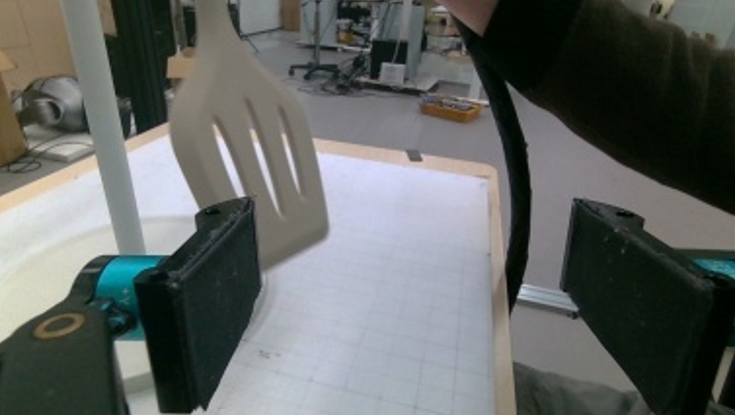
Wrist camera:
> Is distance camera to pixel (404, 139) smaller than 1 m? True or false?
false
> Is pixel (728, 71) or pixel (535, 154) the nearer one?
pixel (728, 71)
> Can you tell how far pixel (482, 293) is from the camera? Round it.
0.4 m
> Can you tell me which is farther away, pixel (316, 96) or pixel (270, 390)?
pixel (316, 96)
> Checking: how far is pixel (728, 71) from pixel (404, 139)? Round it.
2.4 m
